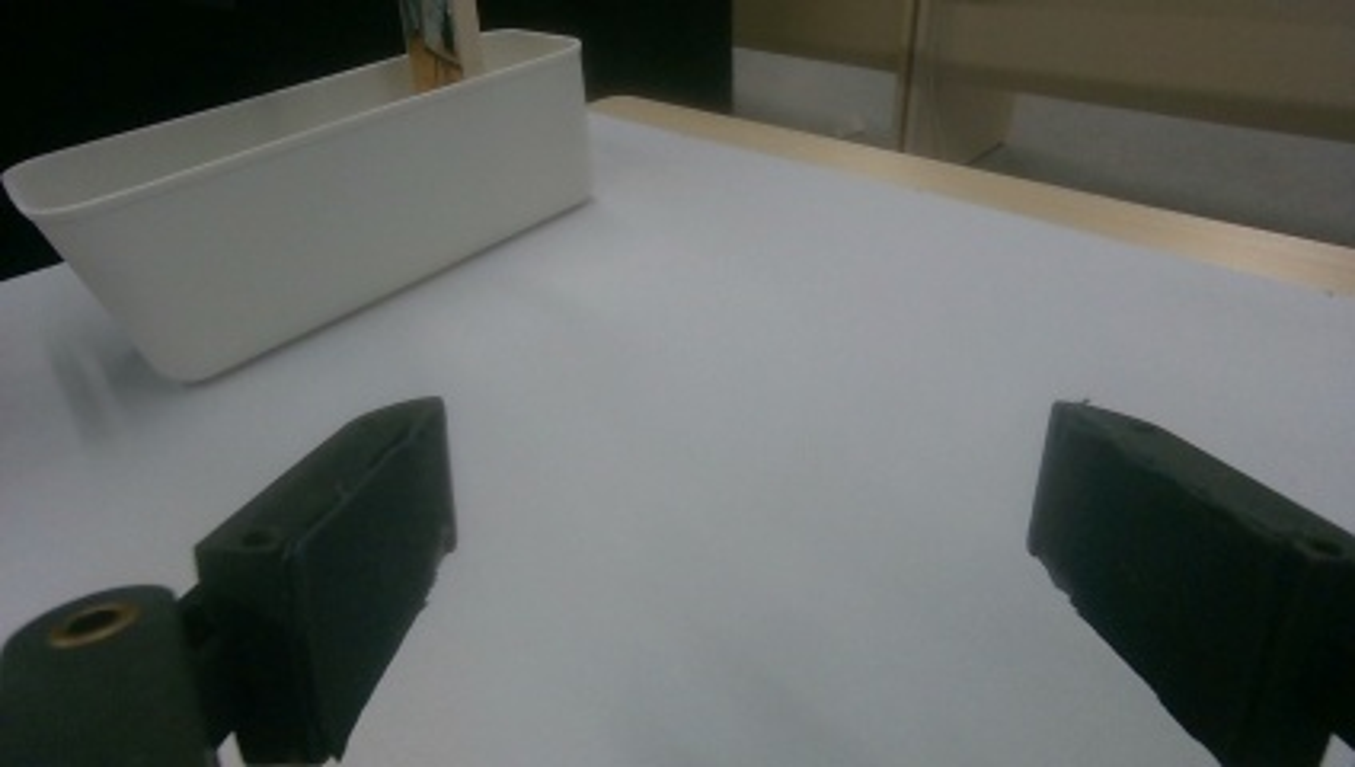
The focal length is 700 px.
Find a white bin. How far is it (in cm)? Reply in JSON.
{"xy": [321, 177], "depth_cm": 32.5}
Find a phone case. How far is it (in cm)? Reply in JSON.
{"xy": [439, 39], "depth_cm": 39.4}
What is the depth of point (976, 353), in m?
0.296
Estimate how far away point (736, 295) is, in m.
0.351
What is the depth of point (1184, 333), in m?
0.292
